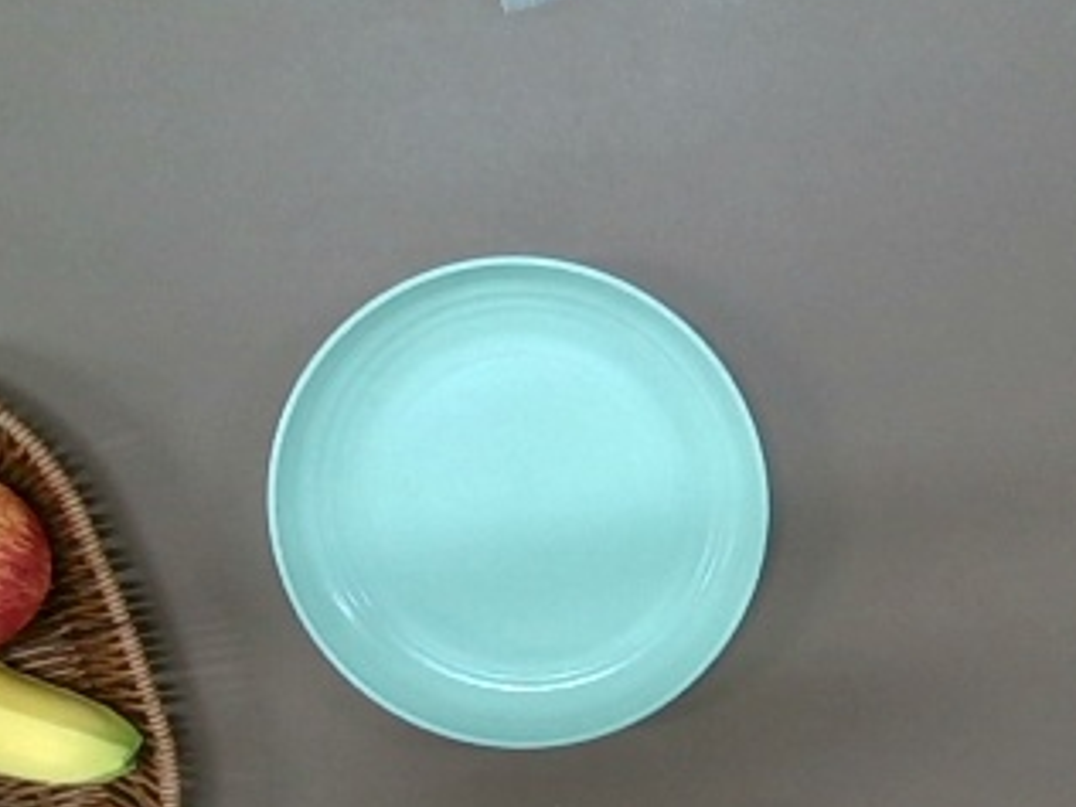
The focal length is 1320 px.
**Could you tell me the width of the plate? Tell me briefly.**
Approximately 20 cm.

